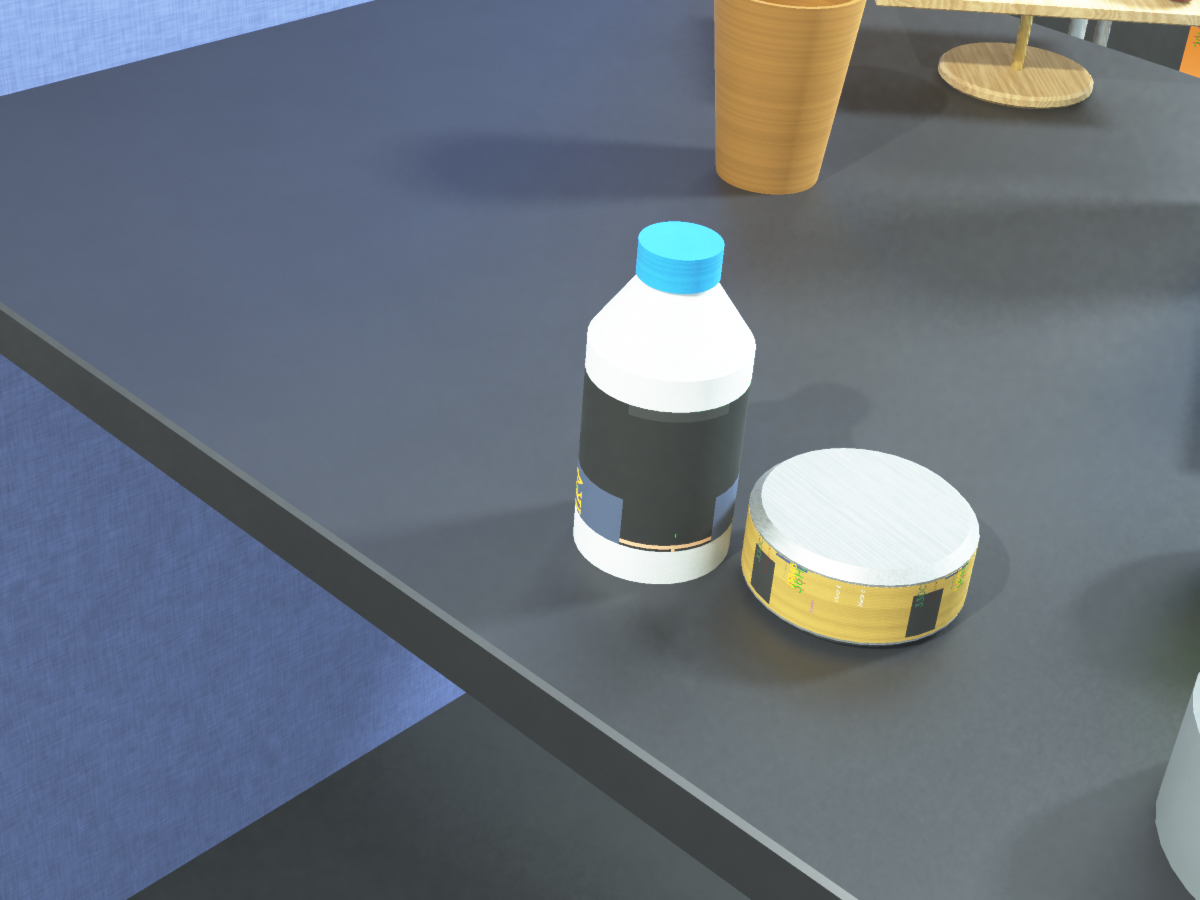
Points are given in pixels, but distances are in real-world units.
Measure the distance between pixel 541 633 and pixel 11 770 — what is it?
2.400 ft

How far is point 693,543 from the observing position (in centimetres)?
64.3

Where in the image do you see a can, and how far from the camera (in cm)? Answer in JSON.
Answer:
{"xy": [859, 546], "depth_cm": 61.9}

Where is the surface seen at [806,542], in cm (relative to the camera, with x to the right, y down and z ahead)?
(7.3, 3.3, 61.9)

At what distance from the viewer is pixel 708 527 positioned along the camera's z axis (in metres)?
0.643

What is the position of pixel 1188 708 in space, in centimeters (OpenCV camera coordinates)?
(18.5, 8.1, 54.5)

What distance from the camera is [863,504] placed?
64.1cm

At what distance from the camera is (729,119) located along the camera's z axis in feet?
3.057

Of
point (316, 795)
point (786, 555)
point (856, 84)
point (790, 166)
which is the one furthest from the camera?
point (316, 795)

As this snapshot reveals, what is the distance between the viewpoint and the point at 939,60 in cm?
112.0

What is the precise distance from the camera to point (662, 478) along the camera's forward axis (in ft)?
2.046

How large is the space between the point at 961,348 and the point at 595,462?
0.255m

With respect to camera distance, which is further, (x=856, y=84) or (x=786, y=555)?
(x=856, y=84)

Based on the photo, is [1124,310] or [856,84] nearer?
[1124,310]

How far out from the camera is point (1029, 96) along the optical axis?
1.072 metres

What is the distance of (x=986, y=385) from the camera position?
0.789 metres

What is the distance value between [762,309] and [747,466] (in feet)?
0.453

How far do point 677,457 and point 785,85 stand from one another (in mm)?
351
